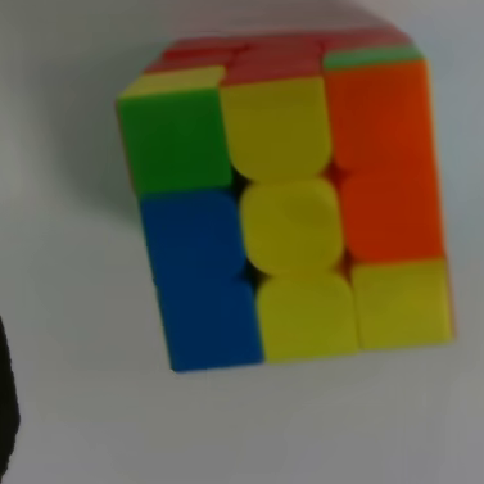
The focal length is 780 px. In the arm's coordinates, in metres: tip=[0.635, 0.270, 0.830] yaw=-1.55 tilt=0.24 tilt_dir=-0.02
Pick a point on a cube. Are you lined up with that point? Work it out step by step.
Cube: at (290, 216)
Spot straight below the gripper: (324, 302)
Offset right in the image: about -0.006 m
Offset up in the image: about 0.017 m
Image right, in the arm's axes = (cos(yaw), sin(yaw)) = (cos(-1.55), sin(-1.55)) = (0.021, -1.000)
Image up, in the arm's axes = (-sin(yaw), cos(yaw)) = (1.000, 0.021)
Move = offset right * image right + offset up * image up = -0.006 * (0.021, -1.000) + 0.017 * (1.000, 0.021) = (0.017, 0.006) m
New position = tip + move = (0.635, 0.270) + (0.017, 0.006) = (0.652, 0.276) m
Length of the move = sqrt(0.017^2 + 0.006^2) = 0.018 m
Lined up (within 0.02 m)? 0.018 < 0.02, so yes
